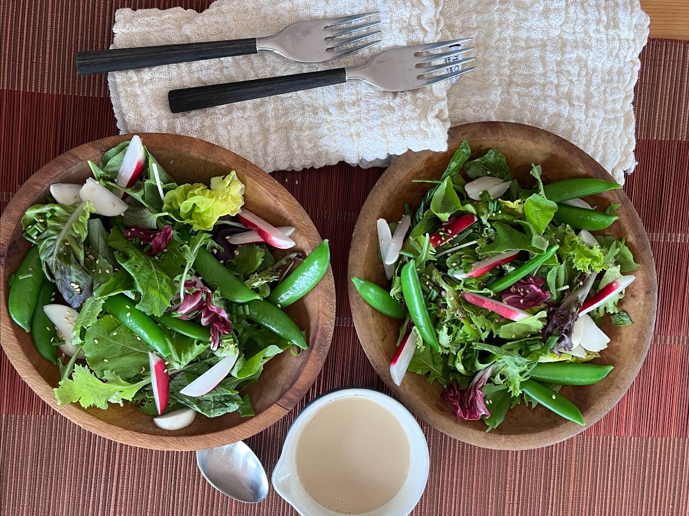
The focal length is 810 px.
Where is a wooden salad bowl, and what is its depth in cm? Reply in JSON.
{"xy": [519, 165], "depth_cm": 54.4}
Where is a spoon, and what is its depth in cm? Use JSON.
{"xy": [234, 471], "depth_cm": 56.5}
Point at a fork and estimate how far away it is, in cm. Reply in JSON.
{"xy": [282, 44], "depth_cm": 52.9}
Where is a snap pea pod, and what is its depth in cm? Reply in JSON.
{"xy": [417, 304], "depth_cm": 51.4}
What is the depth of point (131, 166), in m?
0.483
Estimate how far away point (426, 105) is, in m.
0.528
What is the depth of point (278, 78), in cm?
52.7
